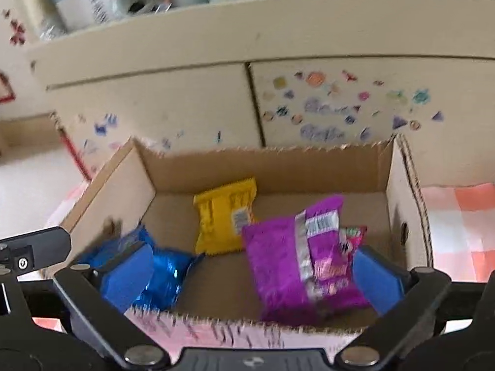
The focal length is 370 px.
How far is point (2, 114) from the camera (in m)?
1.165
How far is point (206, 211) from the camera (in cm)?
36.2
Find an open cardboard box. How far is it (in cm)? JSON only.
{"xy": [404, 201], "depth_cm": 28.7}
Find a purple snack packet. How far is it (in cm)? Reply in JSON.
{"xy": [303, 260], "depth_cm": 25.5}
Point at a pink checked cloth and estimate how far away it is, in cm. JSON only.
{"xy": [479, 236], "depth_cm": 30.3}
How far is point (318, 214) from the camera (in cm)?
29.4
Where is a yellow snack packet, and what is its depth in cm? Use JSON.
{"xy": [224, 222], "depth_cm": 34.7}
